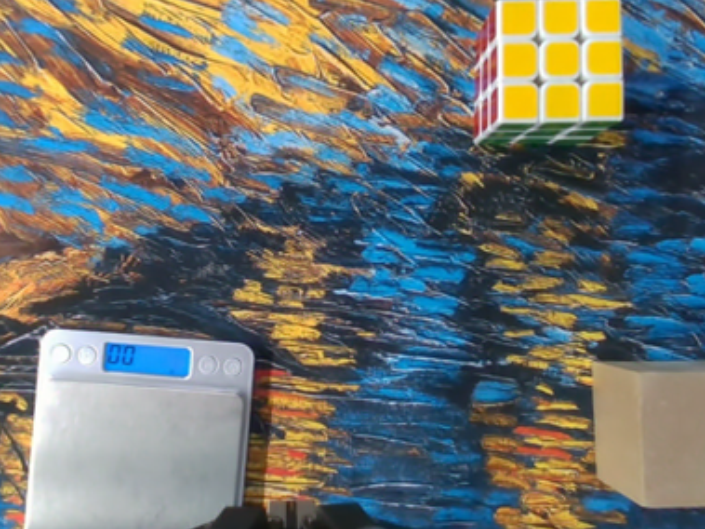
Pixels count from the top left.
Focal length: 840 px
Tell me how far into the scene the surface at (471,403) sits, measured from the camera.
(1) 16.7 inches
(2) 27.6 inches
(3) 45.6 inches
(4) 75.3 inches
(1) 16.7 inches

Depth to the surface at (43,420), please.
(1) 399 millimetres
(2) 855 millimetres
(1) 399 millimetres

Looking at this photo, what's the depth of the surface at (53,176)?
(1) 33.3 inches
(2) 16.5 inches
(2) 16.5 inches

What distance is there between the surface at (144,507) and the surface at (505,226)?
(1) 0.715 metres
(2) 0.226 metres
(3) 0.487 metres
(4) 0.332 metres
(2) 0.226 metres

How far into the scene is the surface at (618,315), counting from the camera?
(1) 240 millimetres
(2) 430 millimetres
(2) 430 millimetres

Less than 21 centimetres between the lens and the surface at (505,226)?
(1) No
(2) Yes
(1) No

